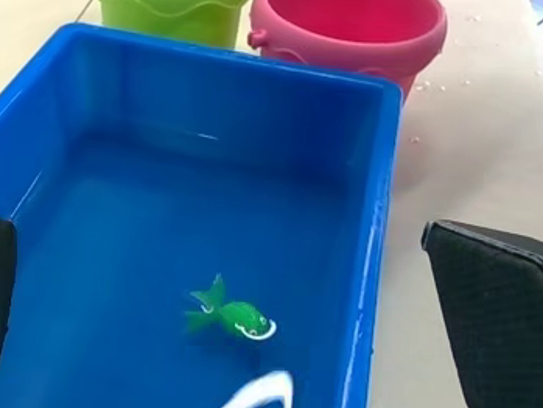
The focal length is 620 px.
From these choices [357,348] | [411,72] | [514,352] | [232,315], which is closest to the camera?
[514,352]

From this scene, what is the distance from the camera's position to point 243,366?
0.266 m

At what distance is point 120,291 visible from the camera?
293 millimetres

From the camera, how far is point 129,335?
0.895 feet

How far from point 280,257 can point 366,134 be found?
86 millimetres

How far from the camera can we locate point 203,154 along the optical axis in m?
0.379

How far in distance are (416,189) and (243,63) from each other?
14.4 centimetres

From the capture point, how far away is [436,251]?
10.4 cm

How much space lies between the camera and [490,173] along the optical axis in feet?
1.420

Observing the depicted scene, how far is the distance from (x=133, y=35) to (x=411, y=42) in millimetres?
159

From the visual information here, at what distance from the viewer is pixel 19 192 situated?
316 mm

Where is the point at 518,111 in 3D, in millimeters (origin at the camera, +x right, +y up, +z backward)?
(185, 68, -499)

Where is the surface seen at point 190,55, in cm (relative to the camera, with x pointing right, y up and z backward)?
(-4.6, 8.3, -35.0)

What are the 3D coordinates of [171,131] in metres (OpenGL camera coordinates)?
(-0.061, 0.044, -0.376)

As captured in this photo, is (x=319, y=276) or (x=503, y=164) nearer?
(x=319, y=276)

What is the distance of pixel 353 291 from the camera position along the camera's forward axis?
230 millimetres

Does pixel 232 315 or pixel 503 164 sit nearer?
pixel 232 315

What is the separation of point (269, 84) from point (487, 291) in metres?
0.280

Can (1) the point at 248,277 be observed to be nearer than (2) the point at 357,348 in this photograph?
No

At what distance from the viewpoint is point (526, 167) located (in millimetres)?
443

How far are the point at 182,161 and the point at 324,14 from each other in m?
0.143

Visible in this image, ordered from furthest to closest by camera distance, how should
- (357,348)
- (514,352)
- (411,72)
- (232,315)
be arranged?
(411,72) > (232,315) > (357,348) > (514,352)

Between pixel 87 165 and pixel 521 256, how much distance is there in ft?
1.066
